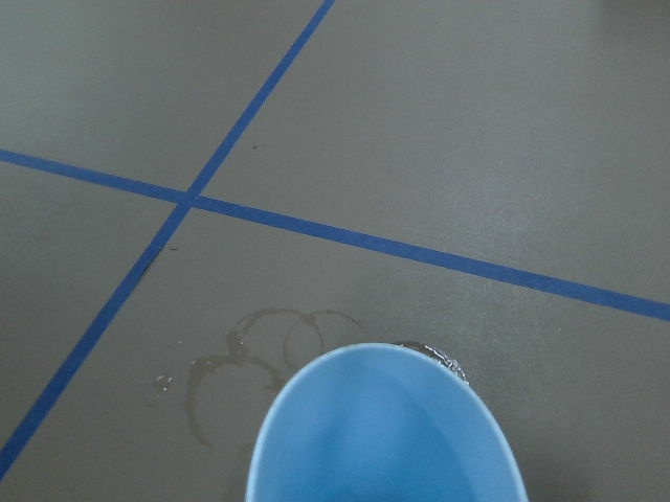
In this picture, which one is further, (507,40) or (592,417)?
(507,40)

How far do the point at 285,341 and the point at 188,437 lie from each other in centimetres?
6.3

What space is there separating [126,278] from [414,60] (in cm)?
26.7

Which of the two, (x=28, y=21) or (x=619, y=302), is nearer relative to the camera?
(x=619, y=302)

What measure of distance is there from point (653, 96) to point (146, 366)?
371 millimetres

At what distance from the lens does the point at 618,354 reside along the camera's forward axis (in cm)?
23.2

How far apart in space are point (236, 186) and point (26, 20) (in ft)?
1.09

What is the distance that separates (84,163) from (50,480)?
210 mm

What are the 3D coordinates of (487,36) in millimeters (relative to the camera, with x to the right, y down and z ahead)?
(124, -174, 393)

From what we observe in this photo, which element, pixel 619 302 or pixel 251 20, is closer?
pixel 619 302

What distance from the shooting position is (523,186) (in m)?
0.30

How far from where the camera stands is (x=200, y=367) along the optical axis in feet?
0.80

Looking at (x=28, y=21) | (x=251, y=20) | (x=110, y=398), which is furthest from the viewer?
(x=28, y=21)

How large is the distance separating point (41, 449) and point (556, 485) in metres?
0.23

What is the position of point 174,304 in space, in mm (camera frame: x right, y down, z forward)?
(-88, 31, 265)

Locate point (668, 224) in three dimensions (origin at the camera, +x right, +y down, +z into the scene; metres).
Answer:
(0.189, -0.014, 0.274)

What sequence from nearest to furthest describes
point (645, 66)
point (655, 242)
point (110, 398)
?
point (110, 398) < point (655, 242) < point (645, 66)

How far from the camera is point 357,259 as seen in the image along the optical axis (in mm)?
274

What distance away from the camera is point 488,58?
37.6 cm

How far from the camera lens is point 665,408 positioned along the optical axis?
0.22 metres

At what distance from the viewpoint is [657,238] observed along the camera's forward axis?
268 millimetres

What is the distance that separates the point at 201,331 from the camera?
255 millimetres

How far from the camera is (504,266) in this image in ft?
0.87
